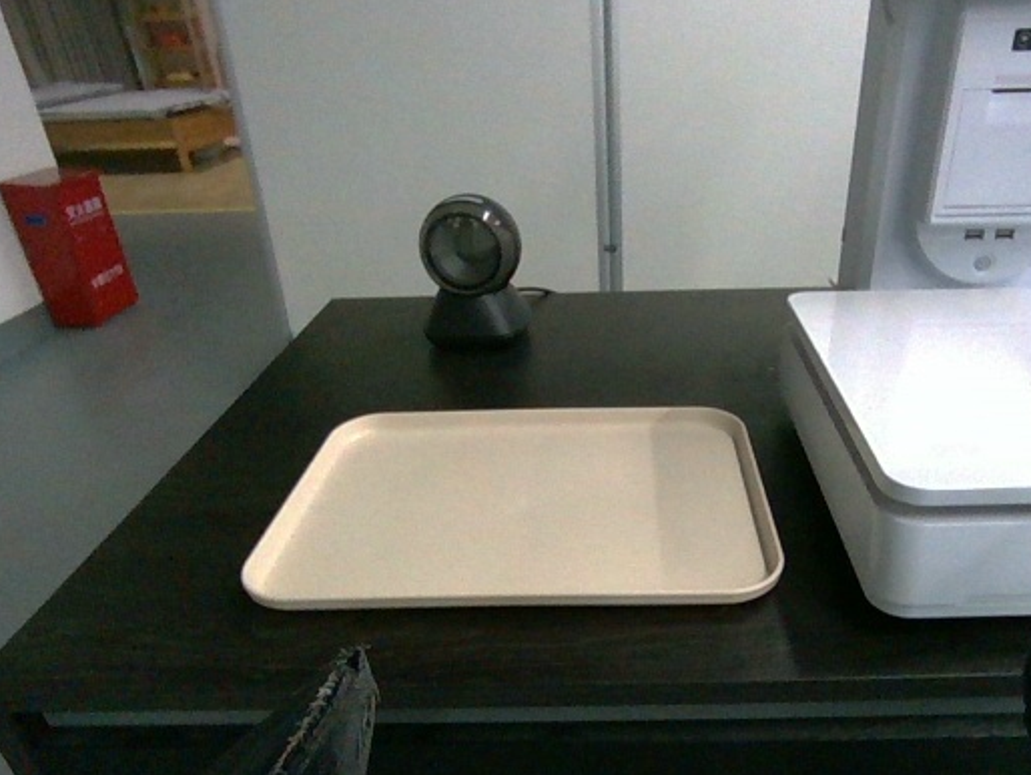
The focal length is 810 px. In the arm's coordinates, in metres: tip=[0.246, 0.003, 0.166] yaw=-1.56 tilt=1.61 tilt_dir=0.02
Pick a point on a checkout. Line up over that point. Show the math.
Checkout: pixel (566, 673)
Going straight down, the gripper lands: below the picture
Offset right in the picture ≈ -0.036 m
Offset up in the picture ≈ 0.223 m
Picture right, in the arm's axes = (cos(yaw), sin(yaw)) = (cos(-1.56), sin(-1.56)) = (0.011, -1.000)
Picture up, in the arm's axes = (-sin(yaw), cos(yaw)) = (1.000, 0.011)
Move = offset right × picture right + offset up × picture up = -0.036 × (0.011, -1.000) + 0.223 × (1.000, 0.011) = (0.223, 0.038) m
New position = tip + move = (0.246, 0.003) + (0.223, 0.038) = (0.469, 0.041) m
Length of the move = √(0.223² + 0.038²) = 0.226 m
Lined up already (within 0.02 m)? 0.226 ≥ 0.02, so no
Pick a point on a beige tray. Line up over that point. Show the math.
Beige tray: pixel (514, 506)
Going straight down, the gripper lands: below the picture
Offset right in the picture ≈ -0.077 m
Offset up in the picture ≈ 0.368 m
Picture right, in the arm's axes = (cos(yaw), sin(yaw)) = (cos(-1.56), sin(-1.56)) = (0.011, -1.000)
Picture up, in the arm's axes = (-sin(yaw), cos(yaw)) = (1.000, 0.011)
Move = offset right × picture right + offset up × picture up = -0.077 × (0.011, -1.000) + 0.368 × (1.000, 0.011) = (0.367, 0.081) m
New position = tip + move = (0.246, 0.003) + (0.367, 0.081) = (0.613, 0.084) m
Length of the move = √(0.367² + 0.081²) = 0.376 m
Lined up already (within 0.02 m)? 0.376 ≥ 0.02, so no
